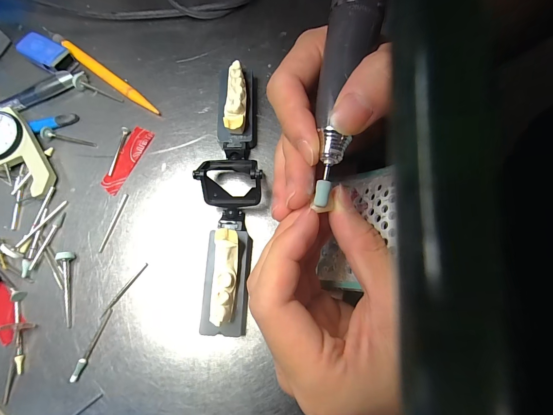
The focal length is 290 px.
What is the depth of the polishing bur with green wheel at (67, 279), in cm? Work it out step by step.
Edge pixels: (71, 251), (67, 327)
Actual size parallel to the image plane ~ 4.9 cm
Size in the image = sqrt((71 - 67)**2 + (327 - 251)**2) = 76 px
Depth = focal length * actual size / size in the image = 290 * 4.9 / 76 = 18.7 cm
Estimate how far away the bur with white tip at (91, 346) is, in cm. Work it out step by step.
Edge pixels: (112, 310), (71, 382)
Actual size parallel to the image plane ~ 5.2 cm
Size in the image = sqrt((112 - 71)**2 + (382 - 310)**2) = 83 px
Depth = focal length * actual size / size in the image = 290 * 5.2 / 83 = 18.2 cm
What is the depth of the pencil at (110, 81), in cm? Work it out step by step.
Edge pixels: (60, 41), (160, 115)
Actual size parallel to the image plane ~ 10.2 cm
Size in the image = sqrt((160 - 60)**2 + (115 - 41)**2) = 124 px
Depth = focal length * actual size / size in the image = 290 * 10.2 / 124 = 23.9 cm
